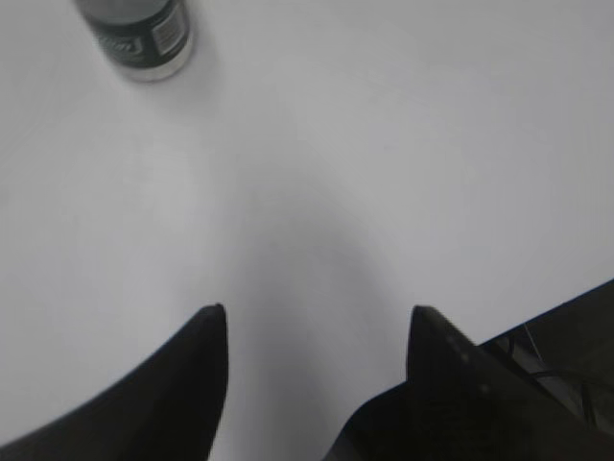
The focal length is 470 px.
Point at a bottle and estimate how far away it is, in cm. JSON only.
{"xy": [144, 36], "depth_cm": 25.2}
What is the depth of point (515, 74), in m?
0.35
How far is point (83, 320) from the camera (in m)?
0.29
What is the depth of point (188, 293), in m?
0.30
